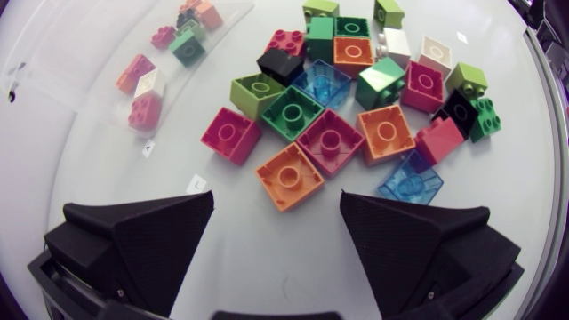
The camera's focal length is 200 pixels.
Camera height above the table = 13.9 centimetres
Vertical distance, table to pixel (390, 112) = 2.1 centimetres
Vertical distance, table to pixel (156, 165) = 0.0 centimetres
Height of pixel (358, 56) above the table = 2.1 centimetres
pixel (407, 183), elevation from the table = 2.1 centimetres
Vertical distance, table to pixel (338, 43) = 2.0 centimetres
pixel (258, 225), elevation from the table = 0.0 centimetres
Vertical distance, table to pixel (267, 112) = 2.1 centimetres
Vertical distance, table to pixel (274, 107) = 2.0 centimetres
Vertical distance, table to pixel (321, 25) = 3.1 centimetres
